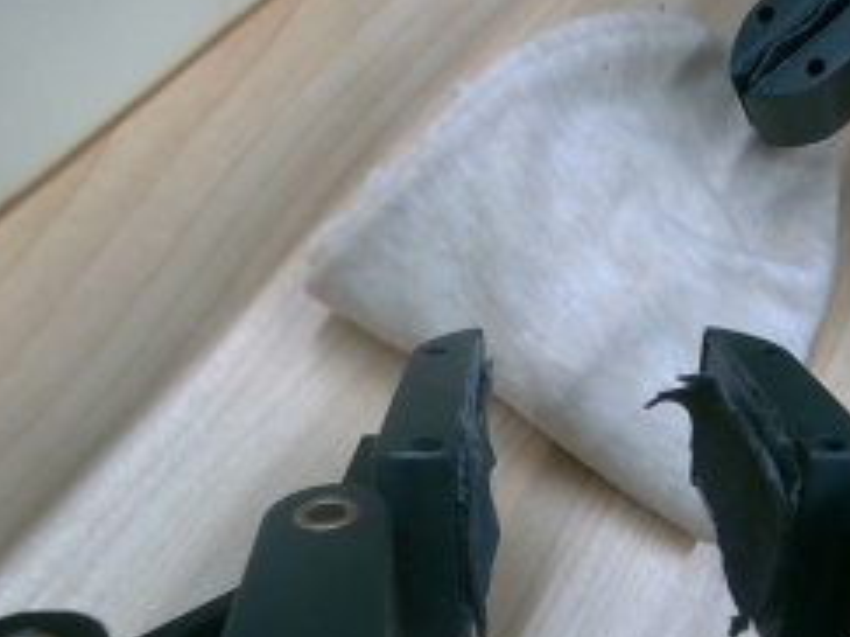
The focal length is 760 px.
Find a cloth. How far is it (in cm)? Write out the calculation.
Position in the image: (585, 222)
Endpoints: (439, 118), (807, 348)
Size in pixels = sqrt((807 - 439)**2 + (348 - 118)**2) = 434 px
True size ~ 8.0 cm
Depth = focal length * true size / size in pixels = 760 * 8.0 / 434 = 14.0 cm
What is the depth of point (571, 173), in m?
0.134
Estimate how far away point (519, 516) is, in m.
0.138
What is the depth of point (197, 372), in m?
0.133
